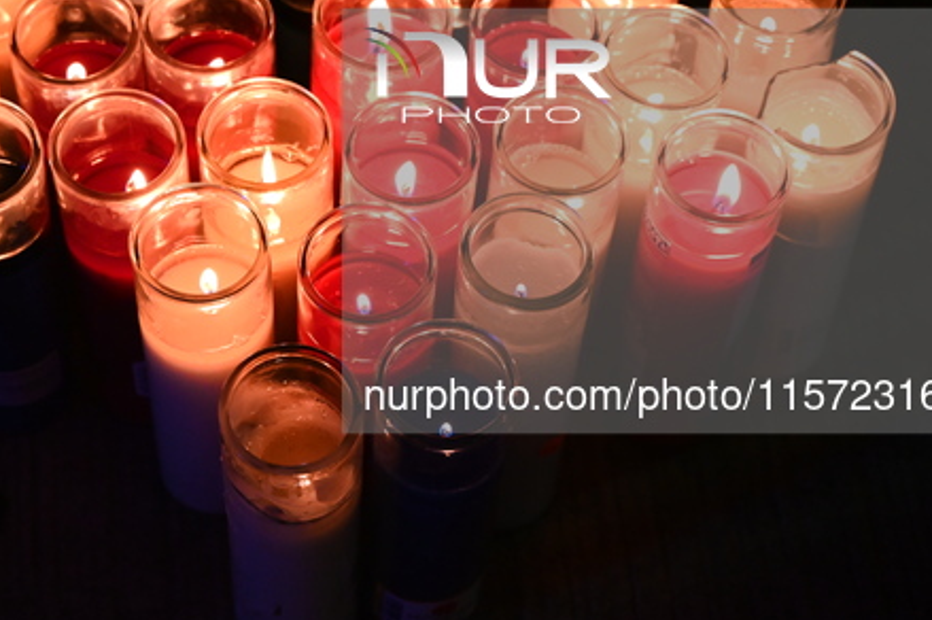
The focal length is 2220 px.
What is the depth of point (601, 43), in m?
1.090
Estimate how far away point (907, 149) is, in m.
1.225
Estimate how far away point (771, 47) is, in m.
1.104
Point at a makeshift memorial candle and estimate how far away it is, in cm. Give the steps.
Pixel: (529, 321)
Edge pixels: (525, 194), (533, 517)
Size in pixels = sqrt((533 - 525)**2 + (517 - 194)**2) = 323 px
Actual size ~ 15.0 cm
Distance = focal length * actual size / size in pixels = 2220 * 15.0 / 323 = 103.1 cm
